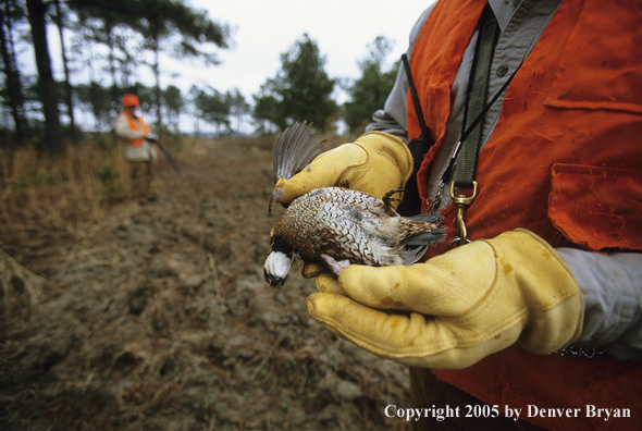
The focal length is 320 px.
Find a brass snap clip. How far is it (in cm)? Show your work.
Pixel: (460, 211)
Edge pixels: (458, 243), (473, 181)
Span in the image = √((473 - 458)² + (243 - 181)²) = 64 px
Real span ≈ 5.9 cm
Depth = focal length · real span / span in the image = 320 · 5.9 / 64 = 29.5 cm
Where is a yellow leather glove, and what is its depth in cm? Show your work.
Pixel: (456, 304)
Edge pixels: (312, 315), (580, 293)
Span in the image = √((580 - 312)² + (315 - 293)²) = 269 px
Real span ≈ 20.6 cm
Depth = focal length · real span / span in the image = 320 · 20.6 / 269 = 24.5 cm
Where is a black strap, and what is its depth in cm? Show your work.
Pixel: (476, 99)
Edge pixels: (463, 186), (489, 8)
Span in the image = √((489 - 463)² + (186 - 8)²) = 180 px
Real span ≈ 17.4 cm
Depth = focal length · real span / span in the image = 320 · 17.4 / 180 = 30.9 cm
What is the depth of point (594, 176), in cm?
23.4
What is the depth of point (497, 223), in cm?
27.7
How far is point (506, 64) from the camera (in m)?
0.29
